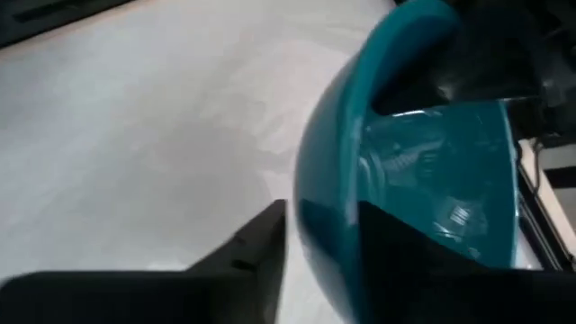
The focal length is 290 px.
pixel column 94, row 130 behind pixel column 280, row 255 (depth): 12.2 centimeters
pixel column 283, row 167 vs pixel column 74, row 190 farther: Pixel column 283, row 167
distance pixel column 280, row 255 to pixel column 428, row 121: 14.1 centimeters
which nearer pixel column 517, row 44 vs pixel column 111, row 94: Pixel column 517, row 44
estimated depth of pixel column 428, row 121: 18.2 centimeters
